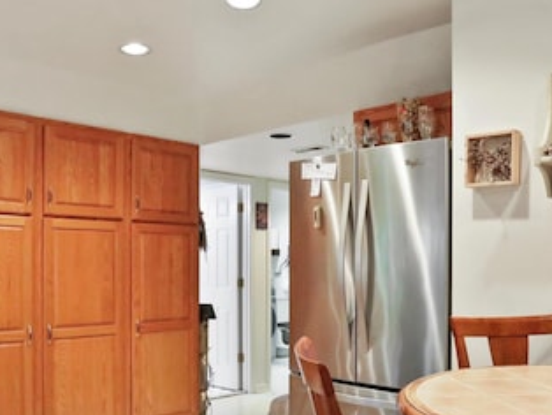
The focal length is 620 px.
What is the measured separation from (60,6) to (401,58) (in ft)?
5.75

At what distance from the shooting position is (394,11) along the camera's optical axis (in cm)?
298

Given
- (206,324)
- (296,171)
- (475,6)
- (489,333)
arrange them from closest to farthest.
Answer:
(489,333) → (475,6) → (296,171) → (206,324)

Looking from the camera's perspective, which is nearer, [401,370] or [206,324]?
[401,370]

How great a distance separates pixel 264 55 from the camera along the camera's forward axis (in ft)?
11.8

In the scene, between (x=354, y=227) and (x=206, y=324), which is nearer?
(x=354, y=227)

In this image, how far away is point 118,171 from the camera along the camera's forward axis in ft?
13.2

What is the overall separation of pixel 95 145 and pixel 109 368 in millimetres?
1429

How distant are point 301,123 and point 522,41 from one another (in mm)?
1694

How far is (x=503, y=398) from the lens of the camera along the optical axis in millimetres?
1500

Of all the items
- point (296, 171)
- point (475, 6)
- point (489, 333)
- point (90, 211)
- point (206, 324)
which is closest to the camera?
point (489, 333)

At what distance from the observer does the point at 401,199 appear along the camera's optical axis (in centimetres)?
279

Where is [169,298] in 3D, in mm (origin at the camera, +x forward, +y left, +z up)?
(4261, 741, -637)

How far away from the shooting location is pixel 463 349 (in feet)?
7.27

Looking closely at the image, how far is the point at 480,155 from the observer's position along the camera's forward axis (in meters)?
2.54

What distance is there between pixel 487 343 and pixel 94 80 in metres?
2.86

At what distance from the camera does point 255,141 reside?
4502mm

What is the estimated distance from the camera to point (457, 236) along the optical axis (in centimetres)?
261

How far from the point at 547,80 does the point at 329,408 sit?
173cm

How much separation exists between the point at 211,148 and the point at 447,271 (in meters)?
2.56

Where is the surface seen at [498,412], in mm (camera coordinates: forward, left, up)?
(1358, -502, -463)

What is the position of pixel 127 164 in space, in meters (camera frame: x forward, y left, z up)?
(4.09, 0.98, 0.28)

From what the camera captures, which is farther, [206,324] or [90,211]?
[206,324]
